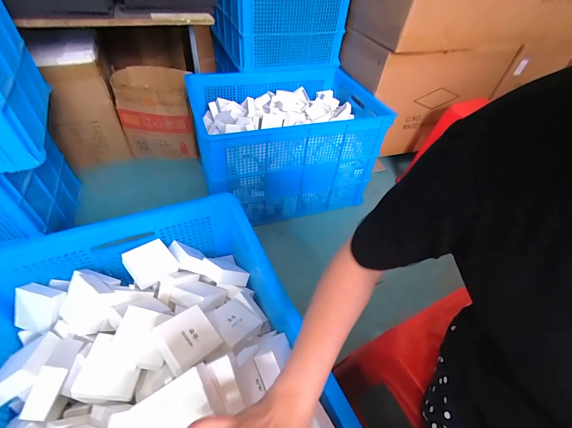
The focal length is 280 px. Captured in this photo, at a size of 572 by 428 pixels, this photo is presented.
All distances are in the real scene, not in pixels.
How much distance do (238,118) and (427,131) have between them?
110.4 centimetres

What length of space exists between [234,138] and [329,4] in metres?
0.893

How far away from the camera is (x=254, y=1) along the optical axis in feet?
3.701

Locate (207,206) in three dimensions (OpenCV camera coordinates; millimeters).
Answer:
(-205, -20, 716)

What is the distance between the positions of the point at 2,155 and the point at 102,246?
36.7 centimetres

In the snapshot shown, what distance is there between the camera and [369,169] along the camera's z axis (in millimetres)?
1366

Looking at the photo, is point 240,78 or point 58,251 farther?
point 240,78

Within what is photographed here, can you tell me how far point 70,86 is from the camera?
1.309 metres

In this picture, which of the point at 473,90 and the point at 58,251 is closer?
the point at 58,251

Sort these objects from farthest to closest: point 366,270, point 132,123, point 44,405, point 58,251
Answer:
point 132,123, point 58,251, point 44,405, point 366,270

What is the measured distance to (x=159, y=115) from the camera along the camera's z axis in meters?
1.513

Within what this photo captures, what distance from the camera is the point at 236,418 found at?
314 mm

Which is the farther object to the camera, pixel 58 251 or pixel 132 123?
pixel 132 123

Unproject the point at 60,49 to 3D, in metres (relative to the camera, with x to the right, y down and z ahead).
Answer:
(-1.005, -0.736, 1.233)

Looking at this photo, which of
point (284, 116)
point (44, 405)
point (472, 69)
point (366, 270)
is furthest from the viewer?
point (472, 69)

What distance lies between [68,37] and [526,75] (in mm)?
2346

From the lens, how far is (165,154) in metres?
1.674

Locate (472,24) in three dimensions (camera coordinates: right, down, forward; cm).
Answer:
(81.9, -83.4, 121.4)

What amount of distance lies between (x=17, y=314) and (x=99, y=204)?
1123 mm

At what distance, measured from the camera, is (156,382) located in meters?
0.493

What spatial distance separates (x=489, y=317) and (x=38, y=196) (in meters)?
1.461

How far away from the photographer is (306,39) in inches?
54.52

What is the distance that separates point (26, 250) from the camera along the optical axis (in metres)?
0.586
